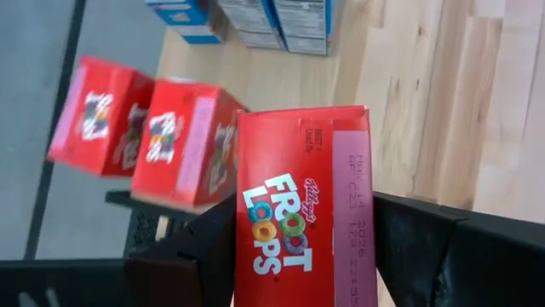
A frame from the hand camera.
### which one is more distant the point at (265, 246) or the point at (489, 128)
Return JSON.
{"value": "point at (489, 128)"}

### How far is the point at (51, 114) to the point at (265, 246) (cm)? Return JSON.
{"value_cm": 199.5}

### Can you tell how far the point at (106, 251) is from the camera (cm)? Return JSON.
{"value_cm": 143.4}

### Give me the range from the camera to the point at (109, 250). (Unit: cm) Return JSON.
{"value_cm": 143.1}

### Which one is less deep in the scene, the point at (51, 114) or the point at (429, 132)? Return JSON.
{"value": "point at (429, 132)"}

